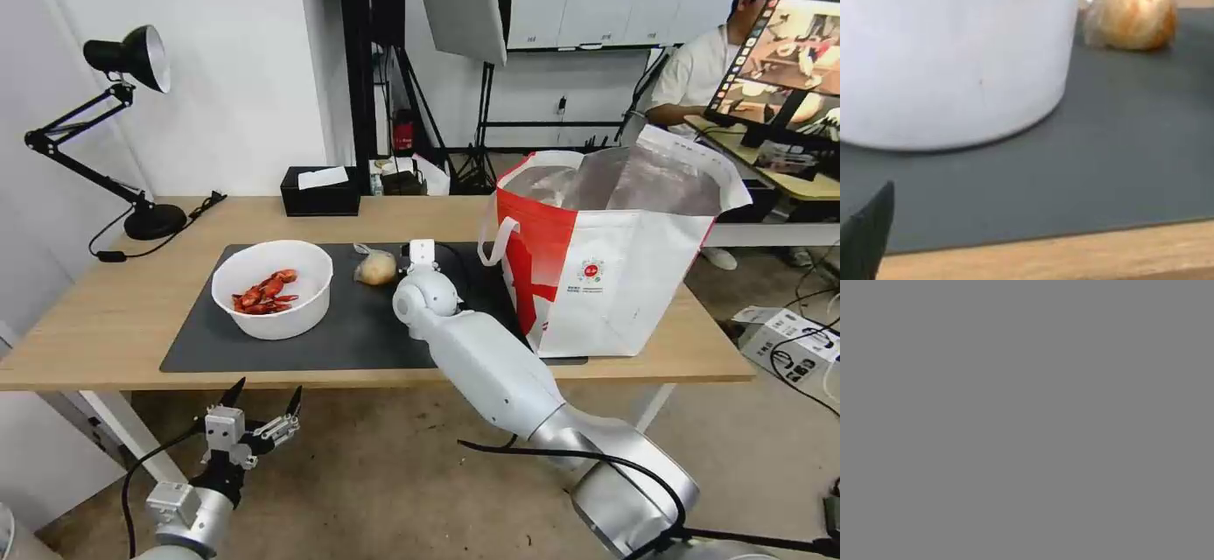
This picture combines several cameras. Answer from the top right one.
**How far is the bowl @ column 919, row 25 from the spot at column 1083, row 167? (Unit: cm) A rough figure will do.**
11 centimeters or so.

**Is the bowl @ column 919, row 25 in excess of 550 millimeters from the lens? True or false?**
False.

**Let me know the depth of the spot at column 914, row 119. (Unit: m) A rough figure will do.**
That's 0.25 meters.

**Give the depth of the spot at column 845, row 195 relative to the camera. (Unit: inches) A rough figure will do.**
9 inches, roughly.

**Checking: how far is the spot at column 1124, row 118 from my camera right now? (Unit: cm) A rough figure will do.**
Roughly 31 centimeters from the viewpoint.

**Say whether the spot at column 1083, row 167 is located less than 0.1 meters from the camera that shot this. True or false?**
False.

